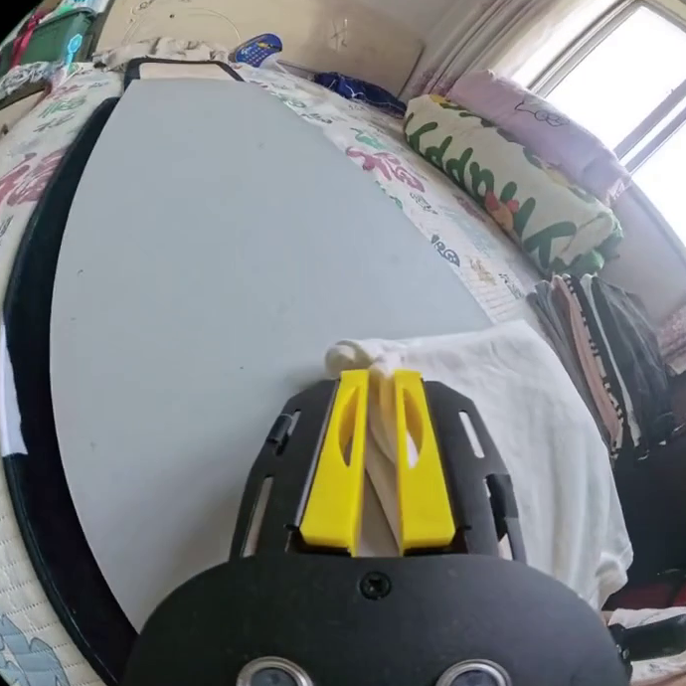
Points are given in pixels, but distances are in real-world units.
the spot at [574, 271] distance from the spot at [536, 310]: 39.5 cm
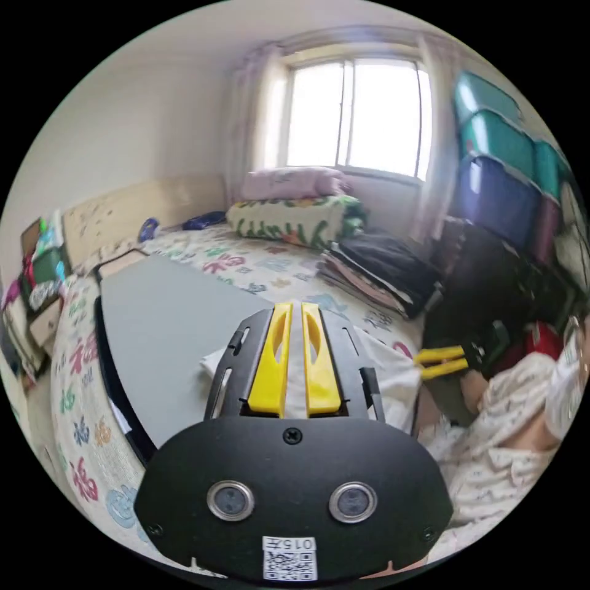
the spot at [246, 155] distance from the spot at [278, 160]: 42.4 cm
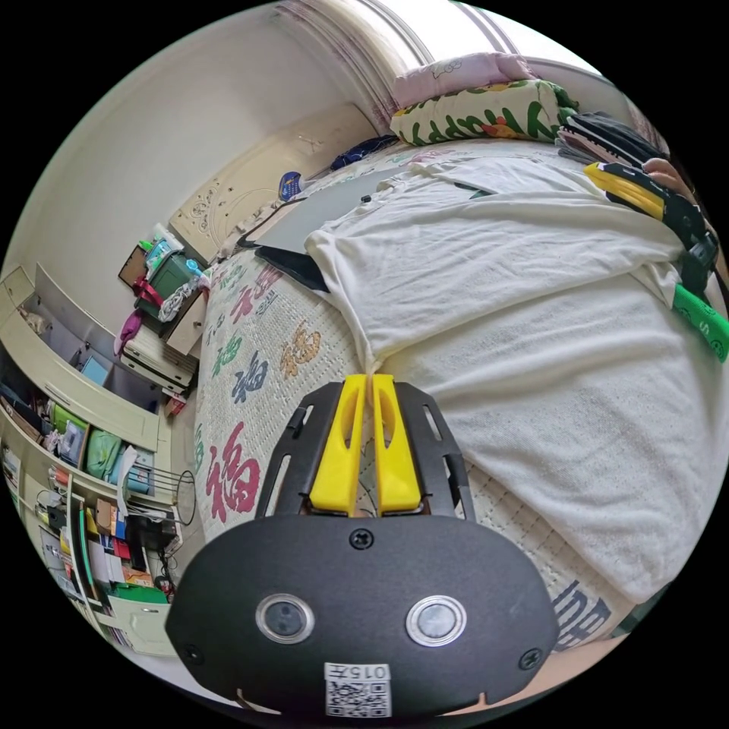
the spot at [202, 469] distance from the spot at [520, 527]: 43.8 cm
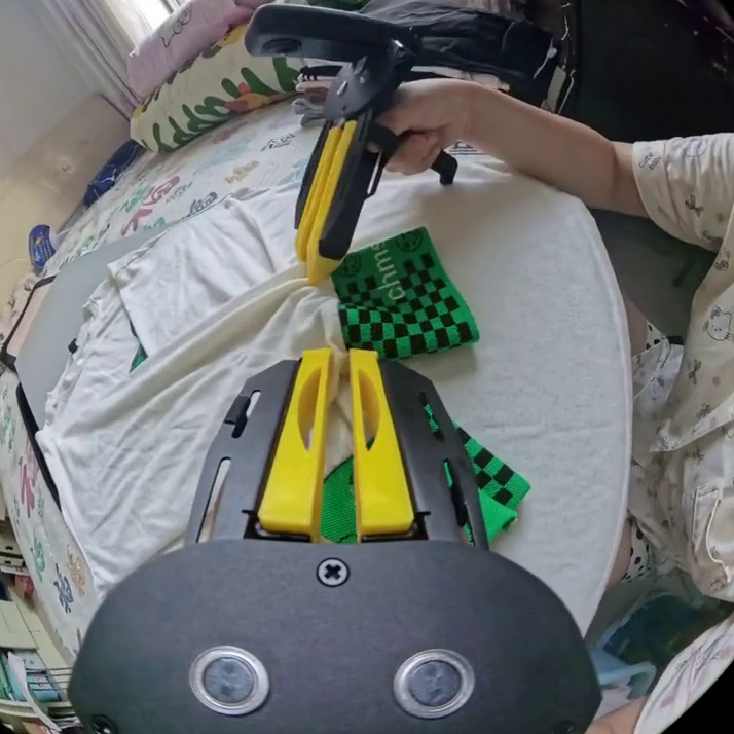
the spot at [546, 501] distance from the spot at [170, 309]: 46.0 cm
